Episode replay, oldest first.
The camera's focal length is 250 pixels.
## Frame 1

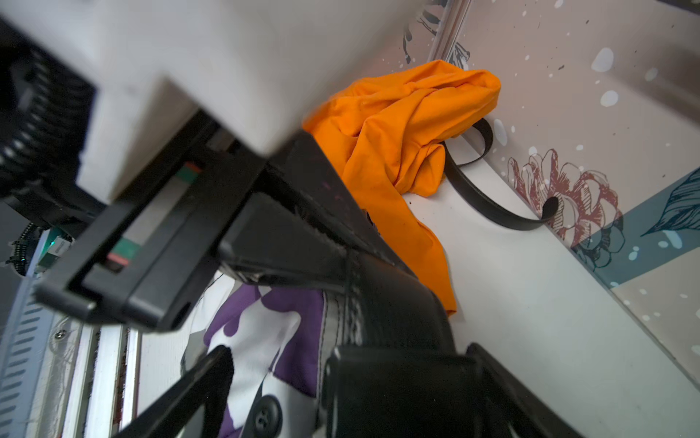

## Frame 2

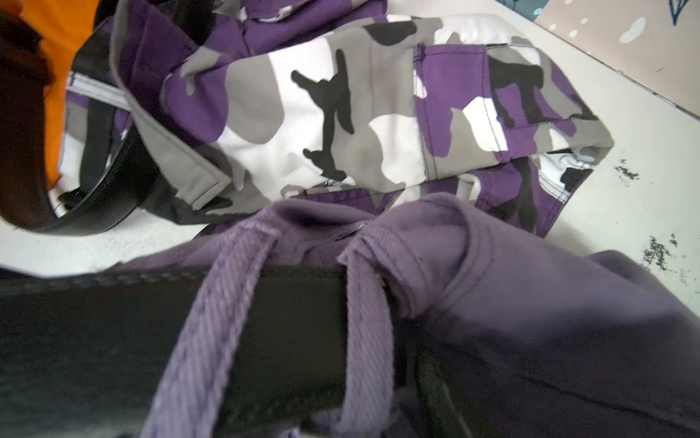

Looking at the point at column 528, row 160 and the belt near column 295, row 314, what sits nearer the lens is the belt near column 295, row 314.
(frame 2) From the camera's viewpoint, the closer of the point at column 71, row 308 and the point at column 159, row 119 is the point at column 71, row 308.
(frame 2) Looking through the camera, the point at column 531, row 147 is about 199mm away.
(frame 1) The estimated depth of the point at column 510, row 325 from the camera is 377mm.
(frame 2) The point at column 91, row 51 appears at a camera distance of 176mm.
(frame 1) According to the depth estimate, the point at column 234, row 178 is 77mm from the camera.
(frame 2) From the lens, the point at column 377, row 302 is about 74mm away.
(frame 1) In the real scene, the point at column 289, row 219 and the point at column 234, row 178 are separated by 21mm, point to point.
